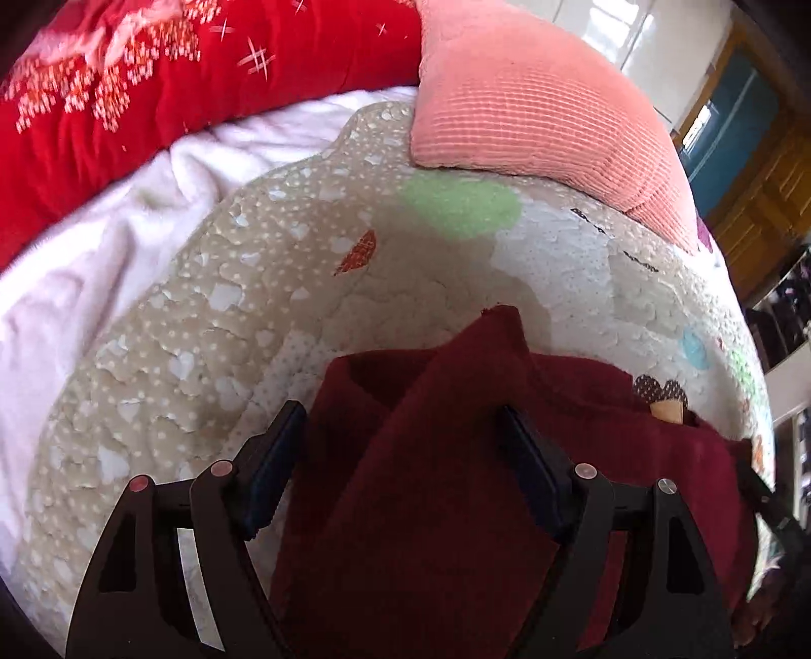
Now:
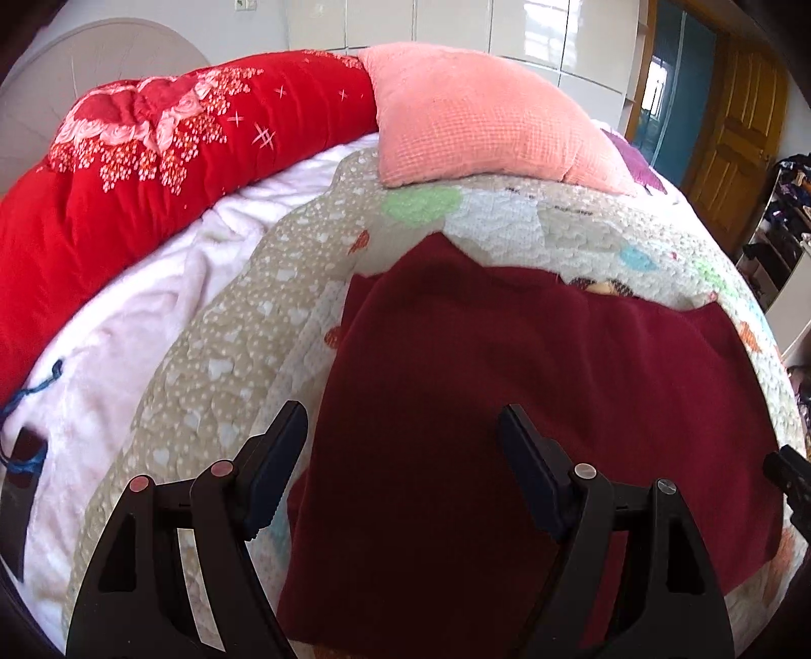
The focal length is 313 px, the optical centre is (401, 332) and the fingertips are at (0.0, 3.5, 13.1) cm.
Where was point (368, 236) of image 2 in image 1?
[373, 244]
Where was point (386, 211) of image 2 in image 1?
[410, 203]
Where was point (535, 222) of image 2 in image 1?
[605, 273]
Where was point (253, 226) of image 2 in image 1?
[204, 189]
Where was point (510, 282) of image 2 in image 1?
[578, 400]
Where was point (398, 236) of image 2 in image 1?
[421, 254]
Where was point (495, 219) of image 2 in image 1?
[560, 256]
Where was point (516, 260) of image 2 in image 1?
[581, 336]
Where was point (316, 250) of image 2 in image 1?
[284, 255]
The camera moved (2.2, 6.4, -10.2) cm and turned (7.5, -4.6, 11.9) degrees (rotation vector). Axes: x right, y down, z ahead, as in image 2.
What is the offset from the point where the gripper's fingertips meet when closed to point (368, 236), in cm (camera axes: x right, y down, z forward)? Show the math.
Match in image 1: (373, 244)
Lens distortion: small
Corrected for the turn = (373, 244) rotated by (-7.5, 4.6, -11.9) degrees = (386, 292)
Parallax in y = 292 − 236 = 56 px
Pixels from centre = 292 − 332 = -40 px
Depth = (focal length × move down − pixels from centre × move ahead) / parallax = (313 × 6.4 − (-40) × (-10.2)) / 56 = (2003.2 − 408) / 56 = 1595.2 / 56 = 28.5 cm
Right of the camera ≈ -3.2 cm
Down from the camera ≈ -9.0 cm
From the fingertips = (right, down, depth) − fingertips = (-3.2, -9.0, 28.5) − (0.0, 3.5, 13.1) = (-3.2, -12.5, 15.4) cm
Is that point where the fingertips would close? no
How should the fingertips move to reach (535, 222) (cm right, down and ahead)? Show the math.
Match in image 1: (605, 273)
Lens distortion: too large to triangulate
Depth ≈ 29.7 cm
Right of the camera ≈ 14.2 cm
Down from the camera ≈ -11.6 cm
From the fingertips = (right, down, depth) − fingertips = (14.2, -11.6, 29.7) − (0.0, 3.5, 13.1) = (14.2, -15.1, 16.6) cm
Is that point where the fingertips would close? no
